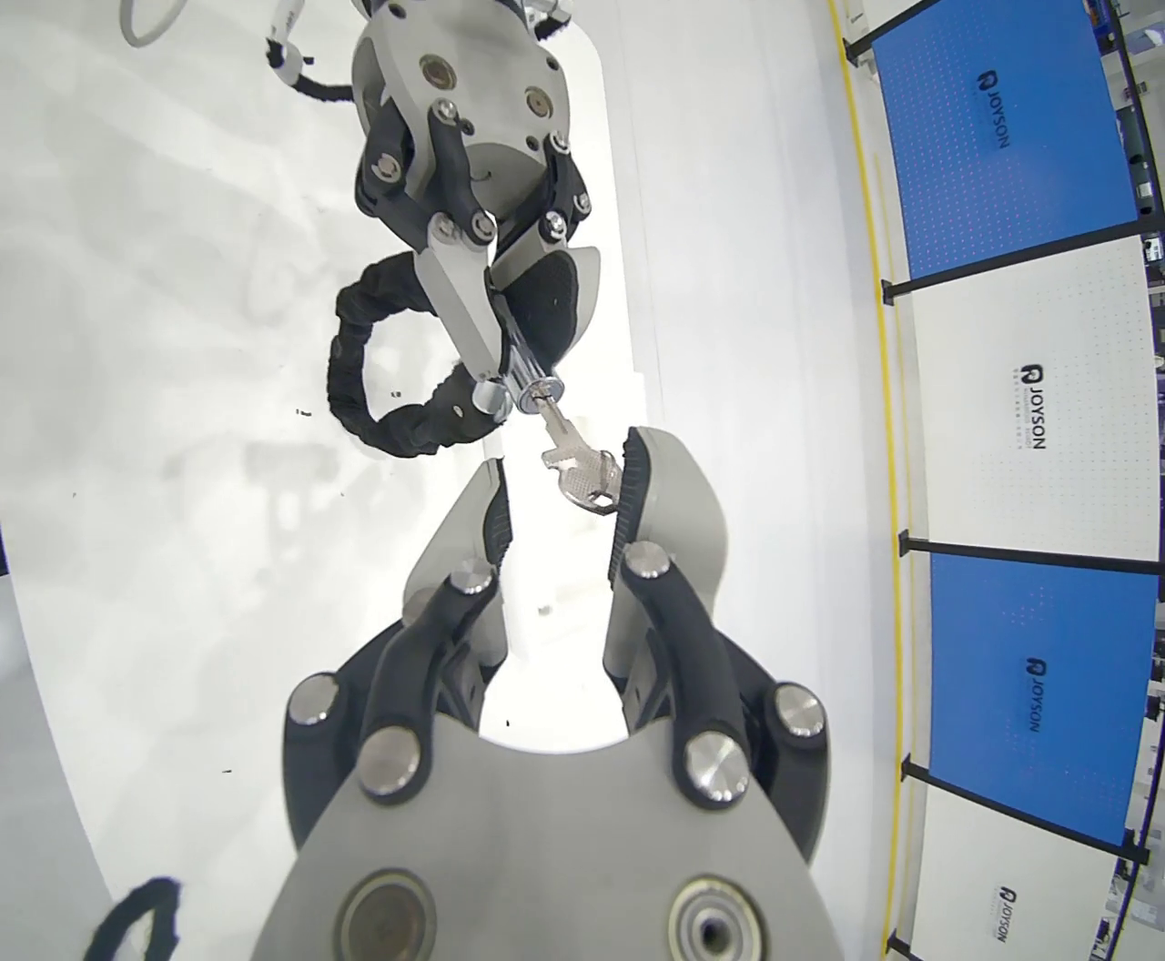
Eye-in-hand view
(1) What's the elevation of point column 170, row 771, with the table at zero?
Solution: Its height is 0.0 cm.
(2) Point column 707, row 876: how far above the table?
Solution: It's 41.3 cm up.
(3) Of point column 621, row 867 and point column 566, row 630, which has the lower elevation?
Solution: It's point column 566, row 630.
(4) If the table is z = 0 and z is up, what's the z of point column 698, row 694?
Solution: It's 40.0 cm up.
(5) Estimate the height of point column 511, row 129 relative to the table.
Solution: Its height is 30.3 cm.
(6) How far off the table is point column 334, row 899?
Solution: It's 39.0 cm up.
